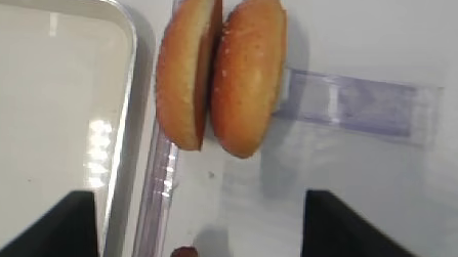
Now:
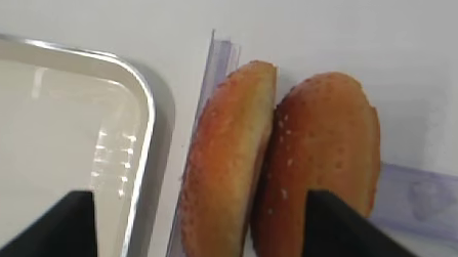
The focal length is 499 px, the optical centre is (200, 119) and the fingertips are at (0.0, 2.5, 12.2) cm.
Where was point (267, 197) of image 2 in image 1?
[214, 79]
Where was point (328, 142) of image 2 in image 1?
[251, 34]
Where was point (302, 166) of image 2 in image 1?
[235, 52]
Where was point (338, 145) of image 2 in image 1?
[257, 34]
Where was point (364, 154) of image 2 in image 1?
[275, 36]
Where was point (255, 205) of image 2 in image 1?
[208, 90]
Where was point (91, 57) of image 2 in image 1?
out of view
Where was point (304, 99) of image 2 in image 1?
[239, 10]
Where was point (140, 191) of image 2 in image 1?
[129, 103]
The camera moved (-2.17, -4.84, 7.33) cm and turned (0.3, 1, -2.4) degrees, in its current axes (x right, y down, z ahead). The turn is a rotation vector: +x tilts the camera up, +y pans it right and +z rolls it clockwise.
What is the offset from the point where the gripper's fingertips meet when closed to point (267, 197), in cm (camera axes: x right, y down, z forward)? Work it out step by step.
Same point in image 1: (214, 79)
Lens distortion: small
Without the rotation = (214, 79) rotated by (-0.3, -1, 2.4) degrees = (207, 82)
Parallax in y = 82 - 197 = -115 px
Pixels from centre = 82 - 119 = -37 px
Depth = (focal length * move down - pixels from centre * move ahead) / parallax = (499 * (-4.84) - (-37) * 7.33) / (-115) = (-2415.16 - (-271.21)) / (-115) = -2143.95 / (-115) = 18.6 cm
Right of the camera = (x - centre x) * depth / focal length = (267 - 200) * 18.6 / 499 = 2.5 cm
Down from the camera = (y - centre y) * depth / focal length = (197 - 119) * 18.6 / 499 = 2.9 cm
Offset = (right, down, depth) - fingertips = (2.5, 2.9, 18.6) - (0.0, 2.5, 12.2) = (2.5, 0.4, 6.4) cm
Would the fingertips close on that exact spot? no
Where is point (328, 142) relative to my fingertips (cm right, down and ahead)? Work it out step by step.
Same point in image 1: (251, 34)
Lens distortion: small
Without the rotation = (251, 34) rotated by (-0.3, -1, 2.4) degrees = (246, 39)
Parallax in y = 39 - 142 = -103 px
Pixels from centre = 39 - 119 = -80 px
Depth = (focal length * move down - pixels from centre * move ahead) / parallax = (499 * (-4.84) - (-80) * 7.33) / (-103) = (-2415.16 - (-586.4)) / (-103) = -1828.76 / (-103) = 17.8 cm
Right of the camera = (x - centre x) * depth / focal length = (328 - 200) * 17.8 / 499 = 4.6 cm
Down from the camera = (y - centre y) * depth / focal length = (142 - 119) * 17.8 / 499 = 0.8 cm
Offset = (right, down, depth) - fingertips = (4.6, 0.8, 17.8) - (0.0, 2.5, 12.2) = (4.6, -1.7, 5.6) cm
Would the fingertips close on that exact spot? no
